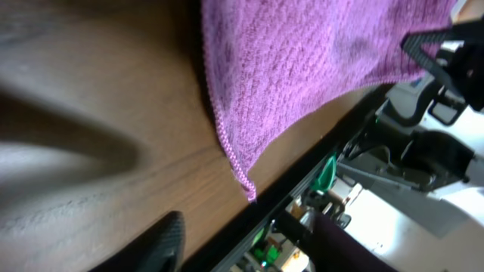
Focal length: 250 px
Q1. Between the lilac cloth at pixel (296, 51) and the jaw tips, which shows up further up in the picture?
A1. The lilac cloth at pixel (296, 51)

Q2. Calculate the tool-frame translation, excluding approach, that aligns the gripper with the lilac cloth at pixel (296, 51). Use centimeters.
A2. Right 3.0 cm, up 5.5 cm

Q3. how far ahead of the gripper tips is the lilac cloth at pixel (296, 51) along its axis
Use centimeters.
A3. 7.0 cm

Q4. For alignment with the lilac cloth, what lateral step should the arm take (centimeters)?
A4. Right 3.0 cm

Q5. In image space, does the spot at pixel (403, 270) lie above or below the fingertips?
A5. Below

